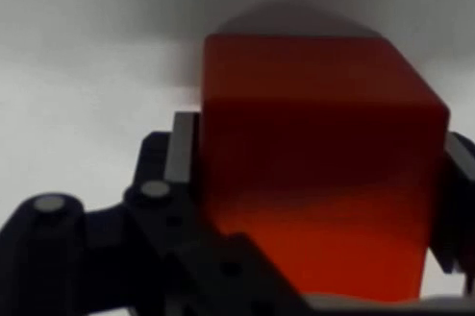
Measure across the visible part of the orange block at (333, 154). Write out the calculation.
Actual size ~ 5.1 cm
Opposite edges: (199, 144), (445, 163)
Size in pixels = sqrt((445 - 199)**2 + (163 - 144)**2) = 247 px
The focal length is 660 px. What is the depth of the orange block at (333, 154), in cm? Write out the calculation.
Depth = focal length * actual size / size in pixels = 660 * 5.1 / 247 = 13.6 cm
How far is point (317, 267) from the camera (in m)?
0.145
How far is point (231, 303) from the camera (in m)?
0.087
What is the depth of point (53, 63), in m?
0.189
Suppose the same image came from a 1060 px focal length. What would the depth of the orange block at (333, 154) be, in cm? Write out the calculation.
Depth = focal length * actual size / size in pixels = 1060 * 5.1 / 247 = 21.9 cm
